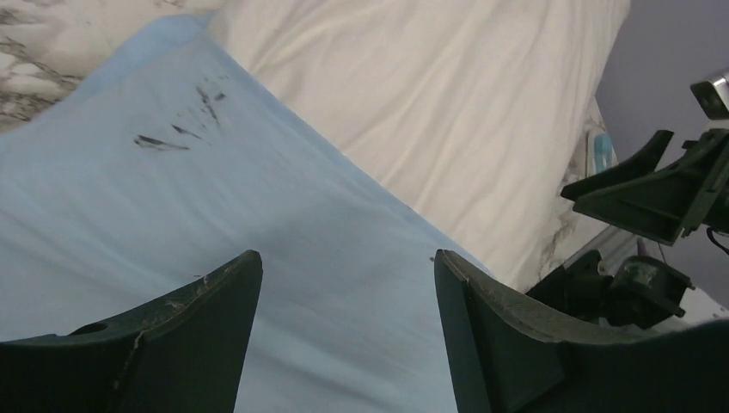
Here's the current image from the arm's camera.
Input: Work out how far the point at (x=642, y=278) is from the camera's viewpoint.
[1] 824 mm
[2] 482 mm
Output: [2]
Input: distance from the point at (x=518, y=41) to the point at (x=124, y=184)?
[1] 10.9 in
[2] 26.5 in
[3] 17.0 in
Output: [1]
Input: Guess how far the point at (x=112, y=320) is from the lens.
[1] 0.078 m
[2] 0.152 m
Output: [1]
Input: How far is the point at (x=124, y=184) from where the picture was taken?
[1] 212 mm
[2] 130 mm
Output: [1]
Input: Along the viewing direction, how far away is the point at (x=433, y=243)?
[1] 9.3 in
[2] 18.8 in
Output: [1]
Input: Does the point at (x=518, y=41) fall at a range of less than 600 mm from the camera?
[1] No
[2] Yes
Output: [2]
